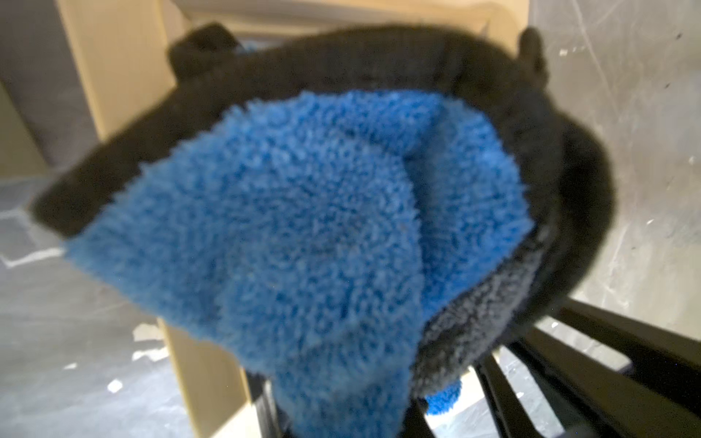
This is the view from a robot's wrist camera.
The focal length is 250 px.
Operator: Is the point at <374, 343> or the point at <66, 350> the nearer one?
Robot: point at <374, 343>
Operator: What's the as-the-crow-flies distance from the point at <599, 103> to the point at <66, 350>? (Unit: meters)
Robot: 0.295
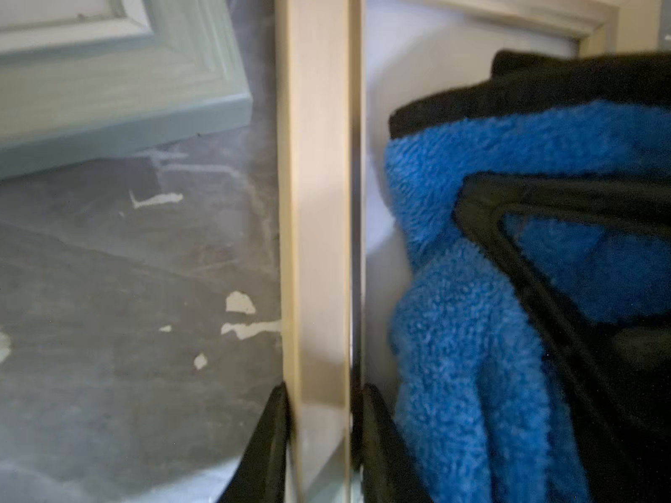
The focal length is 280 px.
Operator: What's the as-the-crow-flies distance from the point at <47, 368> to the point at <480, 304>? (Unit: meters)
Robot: 0.119
